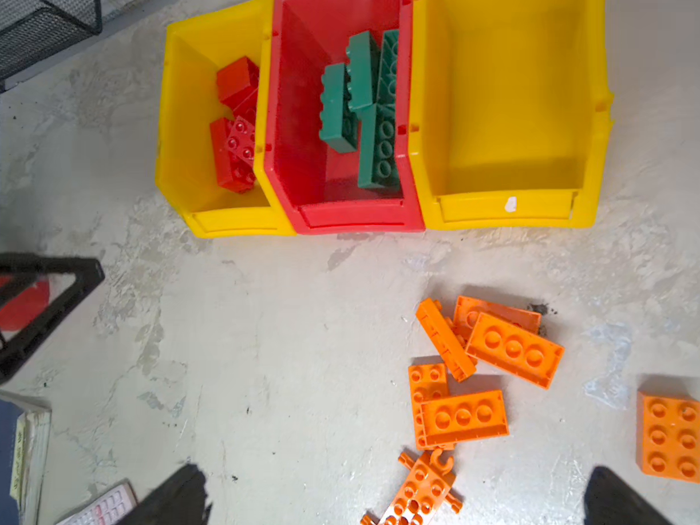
From the lens, the orange legos is about 249 millimetres away.
To center on the orange legos, the arm must translate right.
